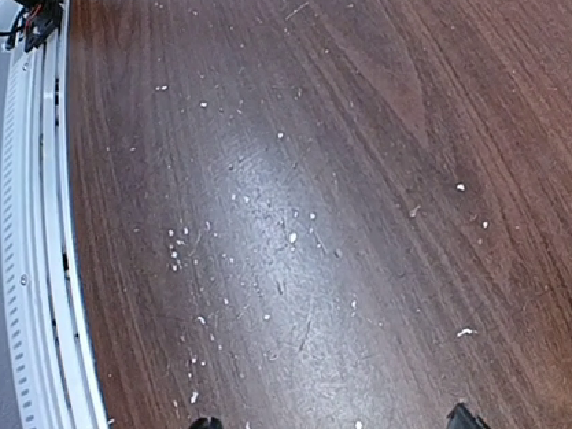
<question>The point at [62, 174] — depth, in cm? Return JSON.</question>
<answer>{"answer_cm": 38.8}</answer>
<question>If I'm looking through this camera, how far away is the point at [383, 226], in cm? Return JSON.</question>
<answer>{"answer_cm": 22.2}</answer>
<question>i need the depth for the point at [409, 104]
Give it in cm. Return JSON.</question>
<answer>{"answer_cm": 22.9}</answer>
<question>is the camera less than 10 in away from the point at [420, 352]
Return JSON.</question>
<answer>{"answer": true}</answer>
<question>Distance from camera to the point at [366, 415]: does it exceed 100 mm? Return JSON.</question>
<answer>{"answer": true}</answer>
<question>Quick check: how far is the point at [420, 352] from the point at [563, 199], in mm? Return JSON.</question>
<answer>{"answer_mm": 94}</answer>
